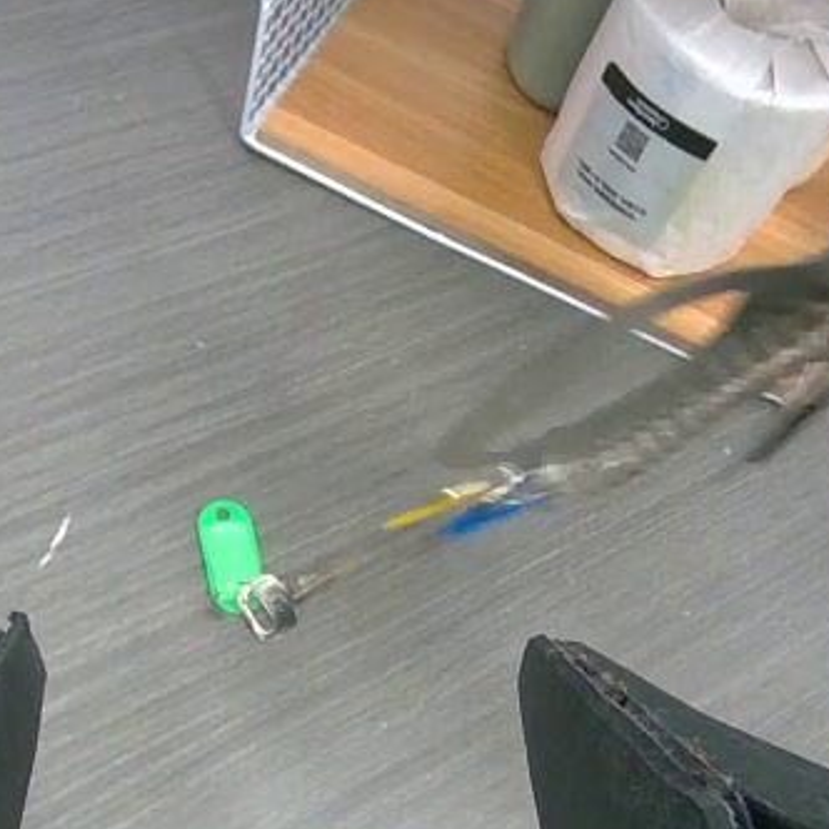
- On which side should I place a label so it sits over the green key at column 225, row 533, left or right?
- Left.
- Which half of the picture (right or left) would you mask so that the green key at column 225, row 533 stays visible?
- Right.
